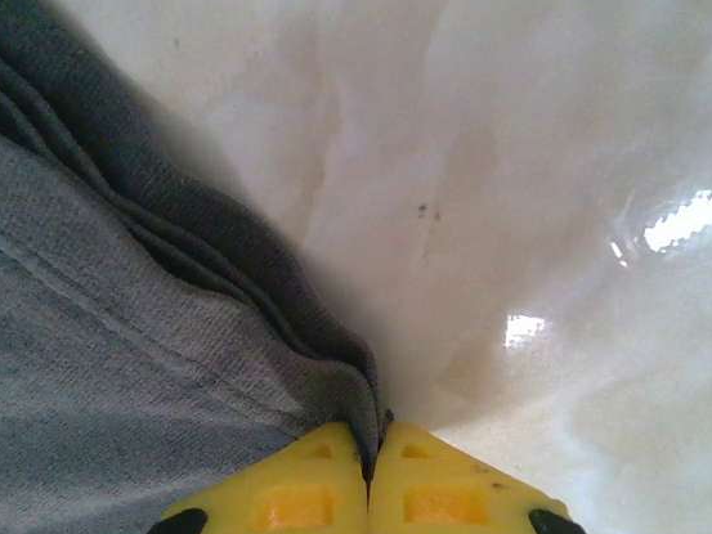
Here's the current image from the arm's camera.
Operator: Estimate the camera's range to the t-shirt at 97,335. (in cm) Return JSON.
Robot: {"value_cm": 9.2}
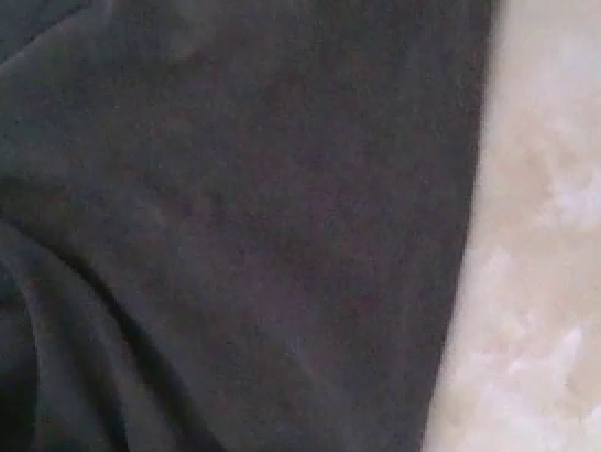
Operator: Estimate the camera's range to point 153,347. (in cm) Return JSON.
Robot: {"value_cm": 26.3}
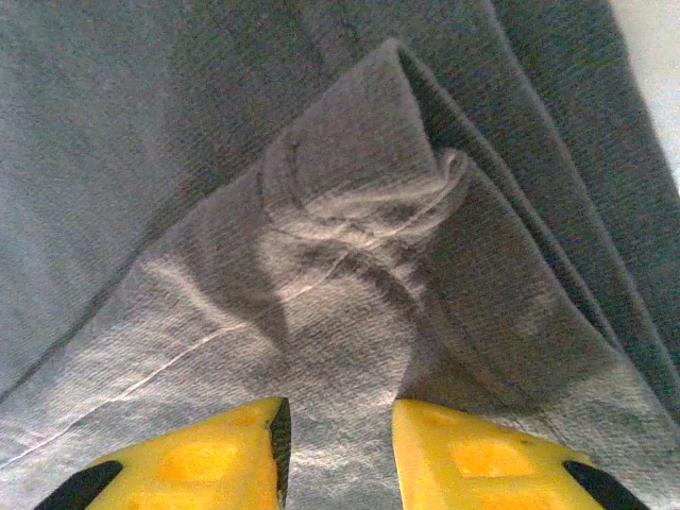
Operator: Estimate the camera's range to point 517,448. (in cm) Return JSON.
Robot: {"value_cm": 6.7}
